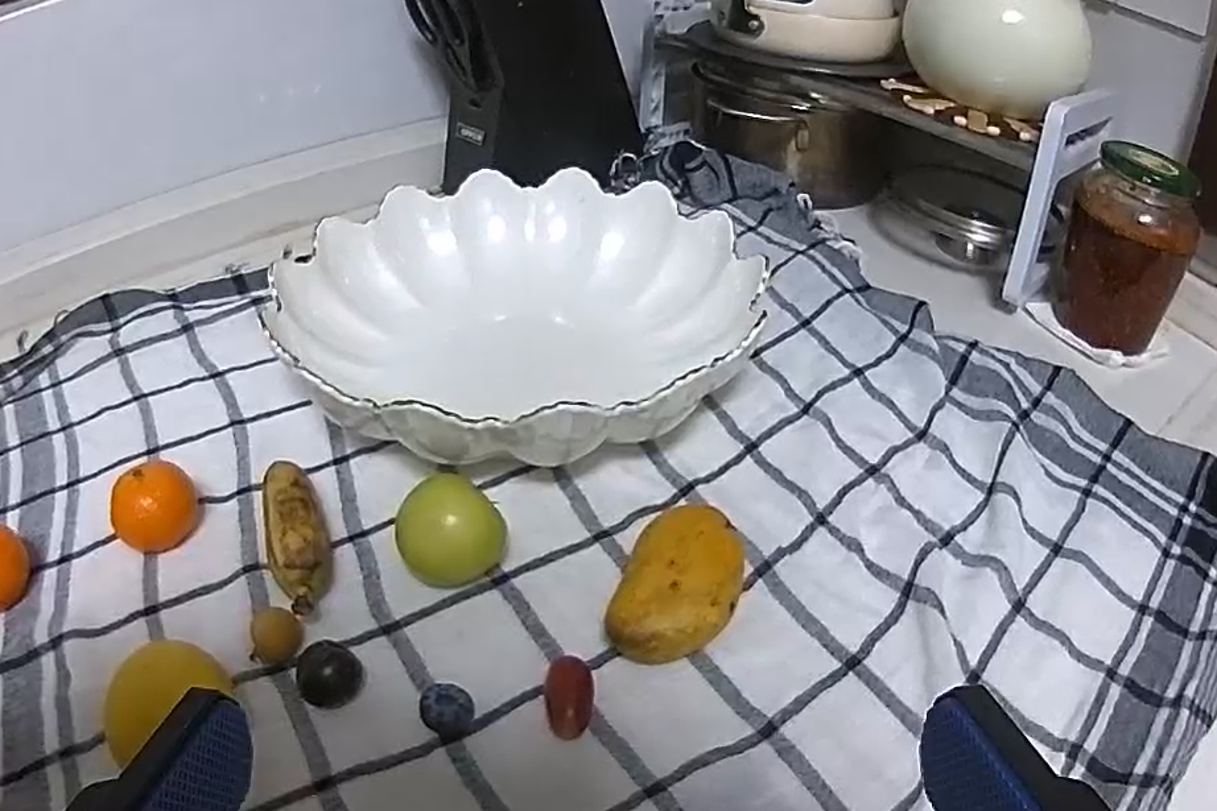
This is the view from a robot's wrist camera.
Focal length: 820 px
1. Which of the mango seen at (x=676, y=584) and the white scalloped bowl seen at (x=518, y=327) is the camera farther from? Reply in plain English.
Farther: the white scalloped bowl
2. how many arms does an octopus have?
eight
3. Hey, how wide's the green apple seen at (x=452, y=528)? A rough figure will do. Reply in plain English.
2 inches wide.
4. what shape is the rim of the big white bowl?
It's an oval with a scalloped, wavy edge.
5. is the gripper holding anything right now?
no, nothing between the fingers
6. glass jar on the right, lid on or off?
lid on
